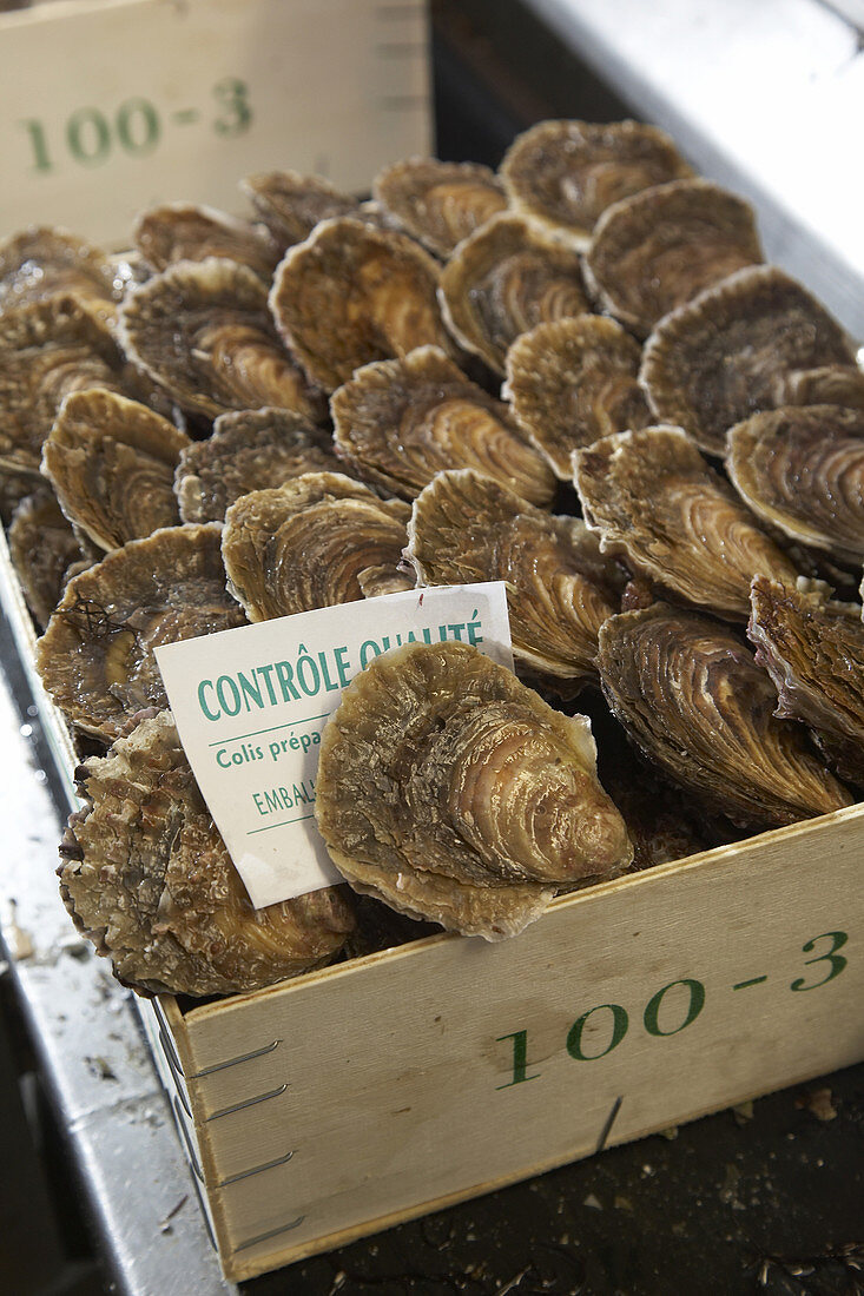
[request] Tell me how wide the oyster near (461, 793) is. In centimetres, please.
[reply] 7.6 centimetres.
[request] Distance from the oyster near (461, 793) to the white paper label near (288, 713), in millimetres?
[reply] 48 millimetres.
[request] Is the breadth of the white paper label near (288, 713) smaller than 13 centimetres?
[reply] Yes.
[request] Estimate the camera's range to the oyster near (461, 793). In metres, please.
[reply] 0.420 metres.
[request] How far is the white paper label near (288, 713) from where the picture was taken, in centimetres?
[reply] 43.1 centimetres.
